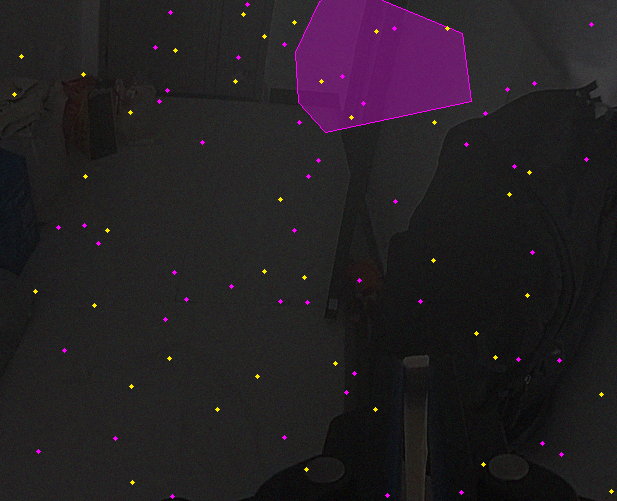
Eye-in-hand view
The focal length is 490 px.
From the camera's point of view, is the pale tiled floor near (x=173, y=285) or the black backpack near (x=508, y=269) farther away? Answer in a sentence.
The pale tiled floor is the more distant one.
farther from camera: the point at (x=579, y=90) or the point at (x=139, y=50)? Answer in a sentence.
I'd go with the point at (x=139, y=50).
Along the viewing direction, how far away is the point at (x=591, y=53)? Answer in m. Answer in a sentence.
The camera is 0.26 metres from the point at (x=591, y=53).
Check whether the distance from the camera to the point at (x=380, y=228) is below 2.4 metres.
yep
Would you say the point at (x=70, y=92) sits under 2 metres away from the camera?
yep
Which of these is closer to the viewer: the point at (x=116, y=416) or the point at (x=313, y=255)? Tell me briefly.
the point at (x=116, y=416)
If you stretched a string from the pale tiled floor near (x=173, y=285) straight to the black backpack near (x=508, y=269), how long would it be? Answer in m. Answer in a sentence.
My estimate is 1.01 metres.
